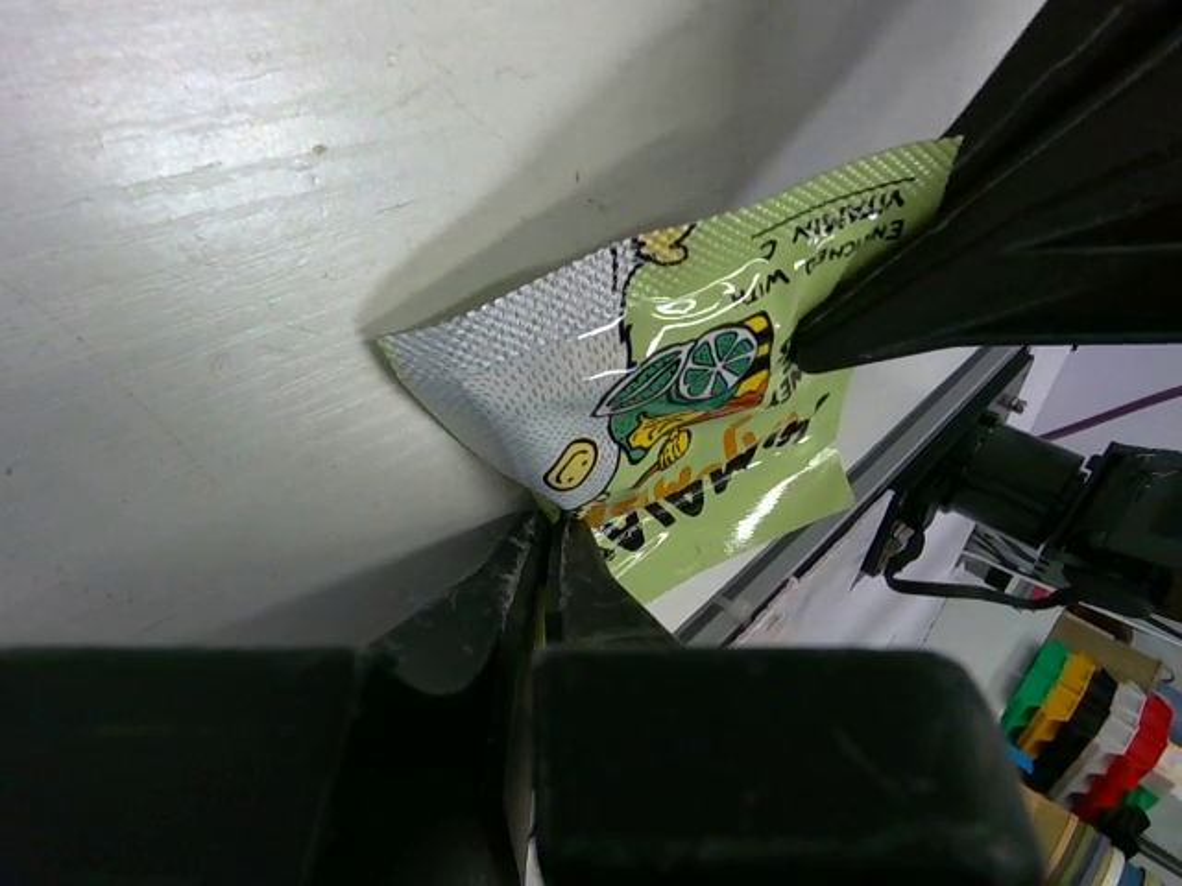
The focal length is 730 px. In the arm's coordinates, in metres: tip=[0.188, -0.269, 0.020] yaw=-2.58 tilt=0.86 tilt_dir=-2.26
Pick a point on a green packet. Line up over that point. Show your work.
Green packet: at (630, 383)
Spot straight below the gripper: (535, 521)
Gap right in the image ≈ 0.005 m
Gap up in the image ≈ 0.040 m
Image right, in the arm's axes = (cos(yaw), sin(yaw)) = (cos(-2.58), sin(-2.58)) = (-0.846, -0.533)
Image up, in the arm's axes = (-sin(yaw), cos(yaw)) = (0.533, -0.846)
Move = gap right * image right + gap up * image up = 0.005 * (-0.846, -0.533) + 0.040 * (0.533, -0.846) = (0.017, -0.037) m
New position = tip + move = (0.188, -0.269) + (0.017, -0.037) = (0.205, -0.306) m
Length of the move = sqrt(0.017^2 + (-0.037)^2) = 0.041 m
Lined up already (within 0.02 m)? 0.041 >= 0.02, so no
